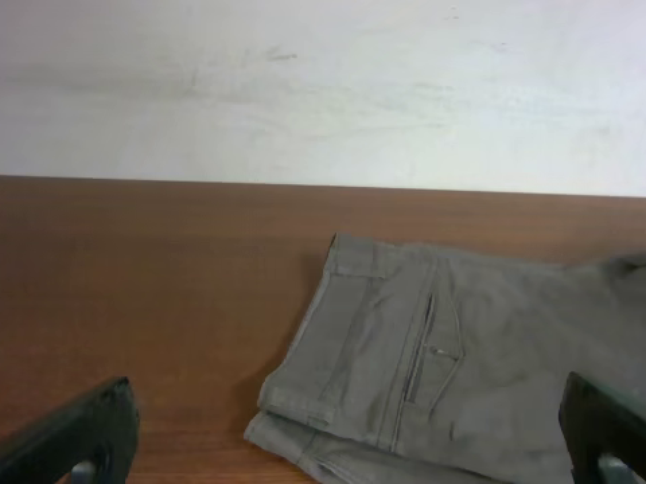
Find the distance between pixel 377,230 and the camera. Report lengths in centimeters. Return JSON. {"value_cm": 51.5}
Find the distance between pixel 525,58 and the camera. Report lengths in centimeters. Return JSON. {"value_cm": 54.0}
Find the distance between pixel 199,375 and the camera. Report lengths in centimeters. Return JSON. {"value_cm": 32.1}
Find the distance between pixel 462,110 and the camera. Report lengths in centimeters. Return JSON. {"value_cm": 57.4}
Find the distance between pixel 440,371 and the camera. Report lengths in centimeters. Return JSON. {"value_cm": 32.8}
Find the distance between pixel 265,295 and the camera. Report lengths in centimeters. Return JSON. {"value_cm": 40.5}
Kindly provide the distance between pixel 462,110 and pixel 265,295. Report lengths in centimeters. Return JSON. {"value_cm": 36.9}
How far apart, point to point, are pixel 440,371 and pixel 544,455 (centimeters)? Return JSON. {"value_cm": 8.8}
